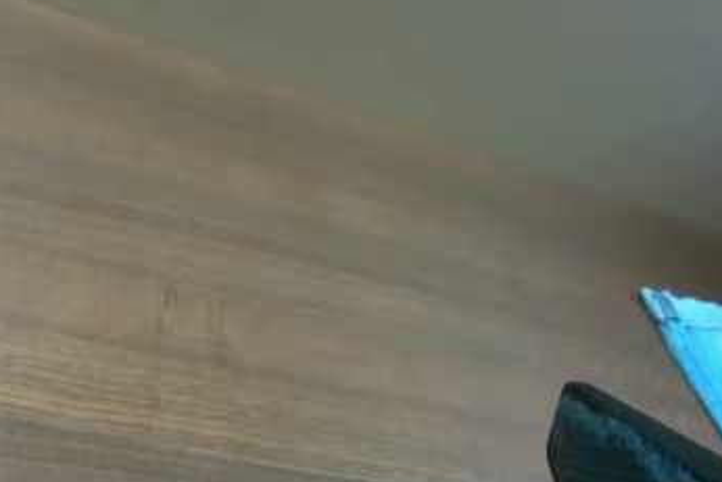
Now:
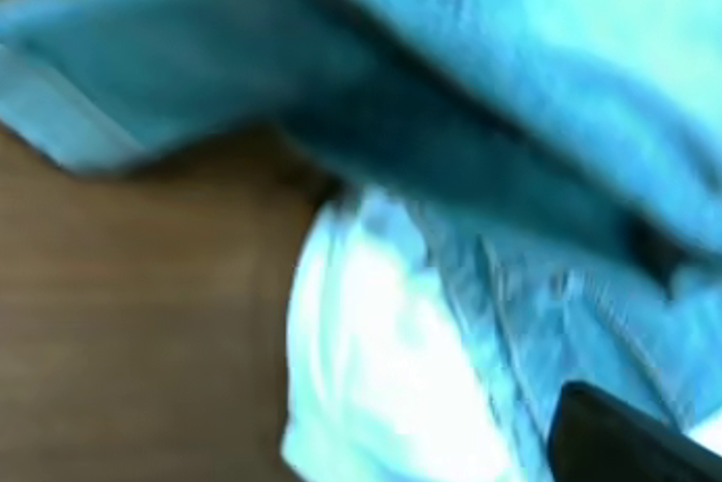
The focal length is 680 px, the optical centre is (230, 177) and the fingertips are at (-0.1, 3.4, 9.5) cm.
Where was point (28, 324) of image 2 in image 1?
[211, 470]
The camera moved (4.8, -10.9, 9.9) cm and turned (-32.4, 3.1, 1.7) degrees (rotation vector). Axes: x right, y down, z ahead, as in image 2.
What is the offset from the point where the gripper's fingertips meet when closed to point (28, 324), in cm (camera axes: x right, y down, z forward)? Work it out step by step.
Same point in image 1: (211, 470)
Lens distortion: small
With the camera's turn undone = (211, 470) rotated by (32.4, -3.1, -1.7) degrees = (178, 69)
Parallax in y = 69 − 324 = -255 px
Pixels from centre = 69 − 177 = -108 px
Depth = (focal length × move down − pixels from centre × move ahead) ÷ parallax = (680 × (-10.9) − (-108) × 9.9) ÷ (-255) = (-7412 − (-1069.2)) ÷ (-255) = -6342.8 ÷ (-255) = 24.9 cm
Right of the camera = (x − centre x) × depth ÷ focal length = (28 − 230) × 24.9 ÷ 680 = -7.4 cm
Down from the camera = (y − centre y) × depth ÷ focal length = (324 − 177) × 24.9 ÷ 680 = 5.4 cm
Offset = (right, down, depth) − fingertips = (-7.4, 5.4, 24.9) − (-0.1, 3.4, 9.5) = (-7.3, 2.0, 15.4) cm
Between the fingers? no
